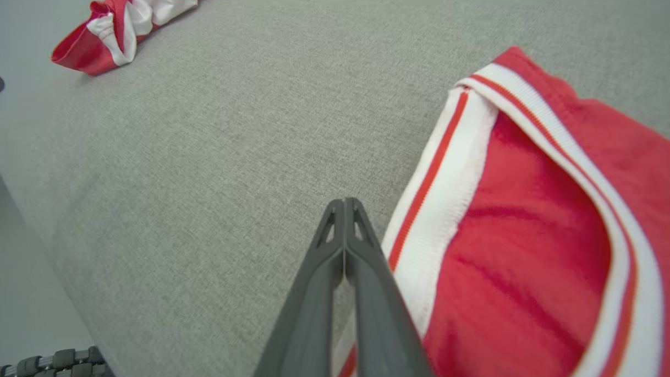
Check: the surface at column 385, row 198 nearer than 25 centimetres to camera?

yep

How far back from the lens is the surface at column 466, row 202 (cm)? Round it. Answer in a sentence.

In camera coordinates, the surface at column 466, row 202 has a depth of 10 centimetres.

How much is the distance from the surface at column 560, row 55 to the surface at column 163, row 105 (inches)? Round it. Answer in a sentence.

The distance from the surface at column 560, row 55 to the surface at column 163, row 105 is 11 inches.

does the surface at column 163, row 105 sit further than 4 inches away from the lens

yep

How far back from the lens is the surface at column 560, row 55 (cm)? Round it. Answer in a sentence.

The depth of the surface at column 560, row 55 is 17 centimetres.

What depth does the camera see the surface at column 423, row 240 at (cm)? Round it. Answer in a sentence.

The depth of the surface at column 423, row 240 is 10 centimetres.

